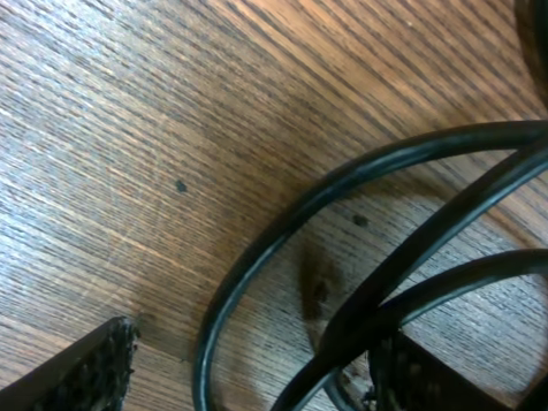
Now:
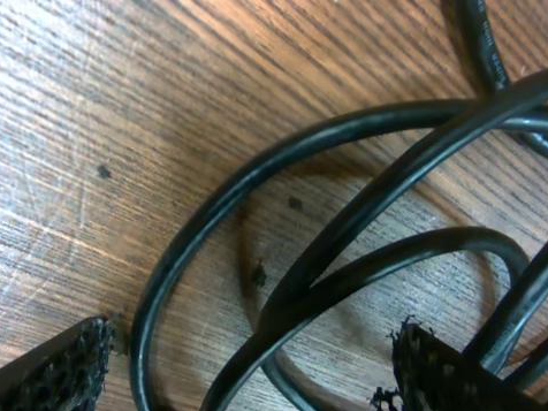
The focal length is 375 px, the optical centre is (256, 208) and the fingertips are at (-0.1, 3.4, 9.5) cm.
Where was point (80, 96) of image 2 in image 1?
[163, 115]
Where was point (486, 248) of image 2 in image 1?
out of view
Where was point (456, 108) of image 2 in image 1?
[534, 130]
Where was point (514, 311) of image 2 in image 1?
out of view
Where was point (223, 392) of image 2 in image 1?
[286, 404]
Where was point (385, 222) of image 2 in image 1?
[449, 242]
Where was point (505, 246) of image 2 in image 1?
out of view
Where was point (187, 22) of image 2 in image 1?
[266, 46]
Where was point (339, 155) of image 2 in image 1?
[405, 174]
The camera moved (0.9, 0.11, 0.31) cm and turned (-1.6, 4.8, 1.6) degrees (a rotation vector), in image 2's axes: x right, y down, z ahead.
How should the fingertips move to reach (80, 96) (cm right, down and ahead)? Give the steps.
In image 1: (163, 115)
Lens distortion: small
Without the rotation = (163, 115) rotated by (1.6, -4.8, -1.6) degrees = (125, 104)
Shift in x = 125 - 80 = 45 px
Pixels from centre = 125 - 256 = -131 px
Depth = (focal length · move right - pixels from centre · move ahead) / shift = (375 · 0.9 - (-131) · 0.31) / 45 = (337.5 - (-40.61)) / 45 = 378.11 / 45 = 8.4 cm
Right of the camera = (x - centre x) · depth / focal length = (80 - 256) · 8.4 / 375 = -3.9 cm
Down from the camera = (y - centre y) · depth / focal length = (96 - 208) · 8.4 / 375 = -2.5 cm
From the fingertips = (right, down, depth) - fingertips = (-3.9, -2.5, 8.4) - (-0.1, 3.4, 9.5) = (-3.8, -5.9, -1.1) cm
Would closing now pinch that exact spot? no
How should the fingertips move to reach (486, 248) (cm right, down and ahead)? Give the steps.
In image 1: out of view, so can't triangulate
Depth by eye ≈ 9.9 cm
Right of the camera = (x - centre x) · depth / focal length = (486 - 256) · 9.9 / 375 = 6.1 cm
Down from the camera = (y - centre y) · depth / focal length = (248 - 208) · 9.9 / 375 = 1.1 cm
From the fingertips = (right, down, depth) - fingertips = (6.1, 1.1, 9.9) - (-0.1, 3.4, 9.5) = (6.2, -2.3, 0.4) cm
Would closing now pinch that exact spot? no
